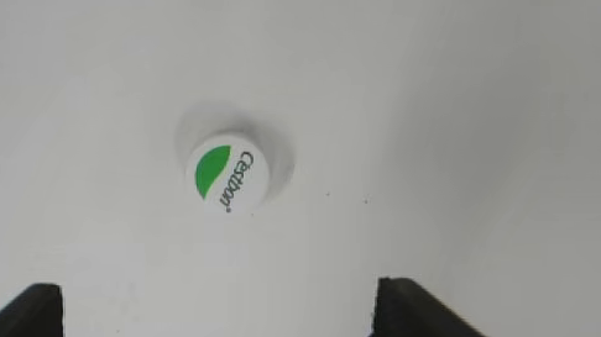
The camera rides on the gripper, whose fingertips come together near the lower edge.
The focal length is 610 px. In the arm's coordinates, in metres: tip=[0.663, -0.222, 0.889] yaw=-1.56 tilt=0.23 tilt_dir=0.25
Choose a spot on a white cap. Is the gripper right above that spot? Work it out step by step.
White cap: at (228, 173)
Where the gripper would land: (231, 220)
Error right in the image ≈ -0.001 m
Error up in the image ≈ 0.016 m
Image right, in the arm's axes = (cos(yaw), sin(yaw)) = (cos(-1.56), sin(-1.56)) = (0.011, -1.000)
Image up, in the arm's axes = (-sin(yaw), cos(yaw)) = (1.000, 0.011)
Move = error right * image right + error up * image up = -0.001 * (0.011, -1.000) + 0.016 * (1.000, 0.011) = (0.016, 0.001) m
New position = tip + move = (0.663, -0.222) + (0.016, 0.001) = (0.679, -0.221) m
Length of the move = sqrt(0.016^2 + 0.001^2) = 0.016 m
Lined up (within 0.02 m)? 0.016 < 0.02, so yes
